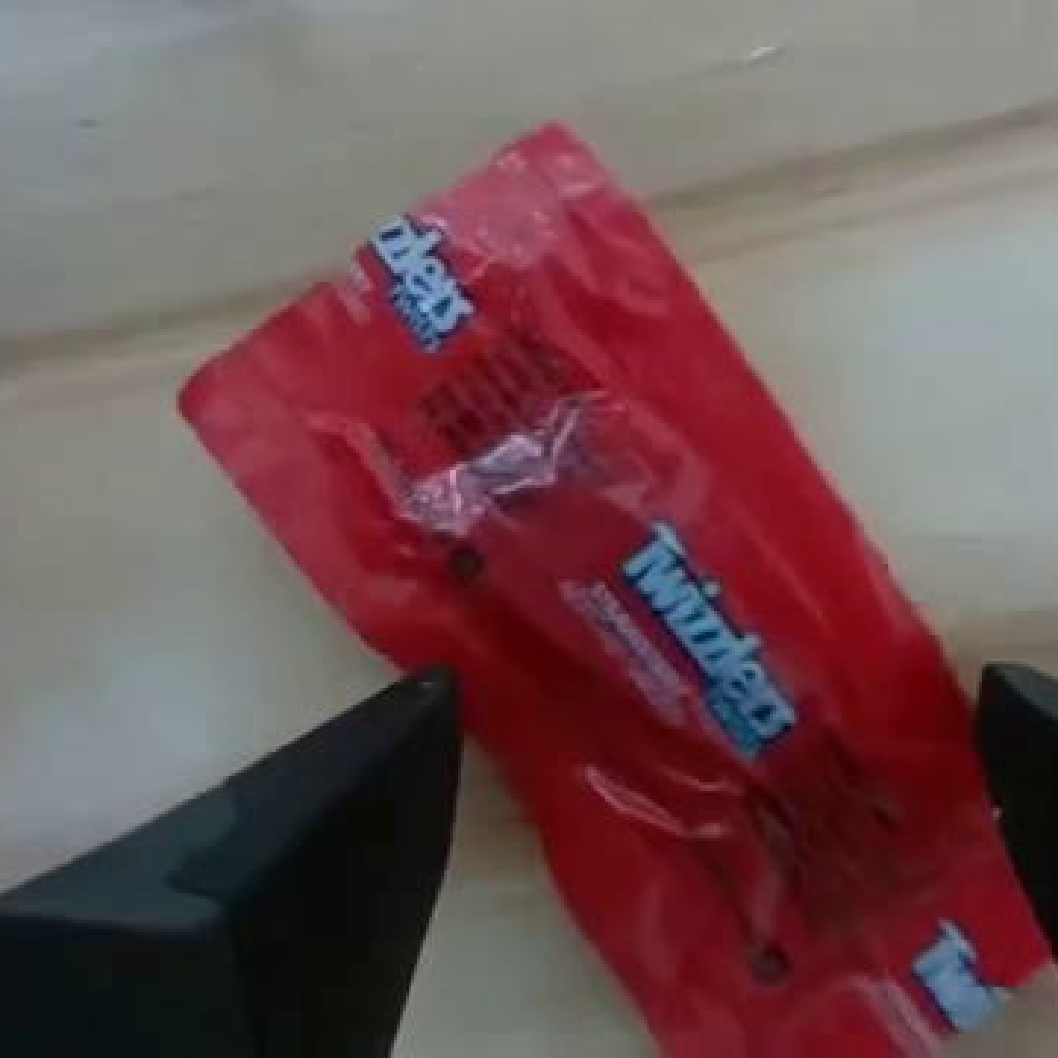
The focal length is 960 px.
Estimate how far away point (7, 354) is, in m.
0.12
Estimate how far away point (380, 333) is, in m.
0.10
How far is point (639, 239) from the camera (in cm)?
10.1
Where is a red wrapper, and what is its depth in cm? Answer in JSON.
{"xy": [495, 427], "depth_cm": 10.0}
